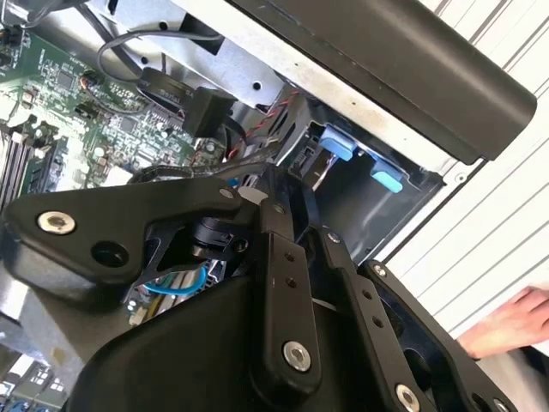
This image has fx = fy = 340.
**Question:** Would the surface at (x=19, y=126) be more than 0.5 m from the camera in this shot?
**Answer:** No

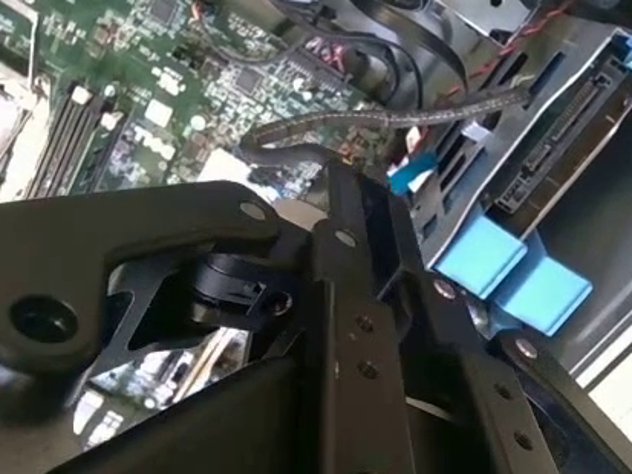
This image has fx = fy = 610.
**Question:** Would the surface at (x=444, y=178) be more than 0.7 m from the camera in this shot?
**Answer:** No

